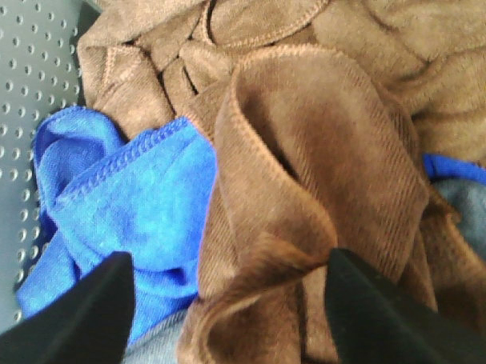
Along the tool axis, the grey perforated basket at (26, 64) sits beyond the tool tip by 9.5 centimetres.
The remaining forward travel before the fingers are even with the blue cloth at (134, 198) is 7.6 centimetres.
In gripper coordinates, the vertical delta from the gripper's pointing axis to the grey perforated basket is 5.4 centimetres up.
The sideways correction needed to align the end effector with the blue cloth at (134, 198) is 4.5 centimetres to the left.
